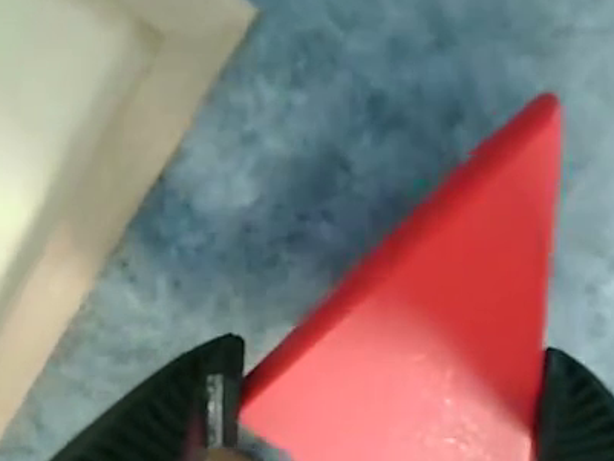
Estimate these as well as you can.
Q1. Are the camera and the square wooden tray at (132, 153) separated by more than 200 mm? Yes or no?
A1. no

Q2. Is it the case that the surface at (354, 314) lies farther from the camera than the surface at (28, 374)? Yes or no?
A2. no

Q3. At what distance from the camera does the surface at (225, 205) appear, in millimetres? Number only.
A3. 119

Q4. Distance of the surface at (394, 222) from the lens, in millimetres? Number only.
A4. 119

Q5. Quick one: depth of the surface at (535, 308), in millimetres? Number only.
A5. 101

